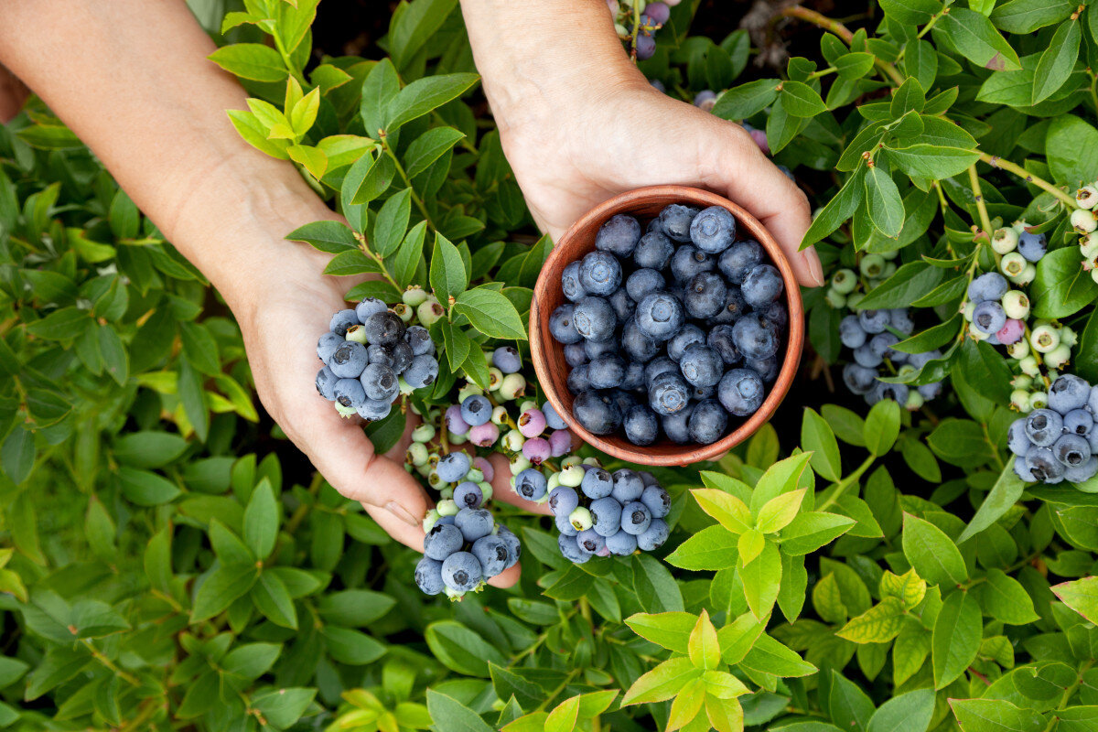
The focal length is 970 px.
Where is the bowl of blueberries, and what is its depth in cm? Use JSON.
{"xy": [665, 326], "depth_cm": 40.5}
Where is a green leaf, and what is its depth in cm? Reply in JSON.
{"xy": [955, 638], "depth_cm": 38.2}
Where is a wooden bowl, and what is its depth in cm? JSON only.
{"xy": [555, 297], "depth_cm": 43.2}
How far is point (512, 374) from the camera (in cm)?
43.9
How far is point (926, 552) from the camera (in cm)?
39.3
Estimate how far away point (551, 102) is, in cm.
45.1
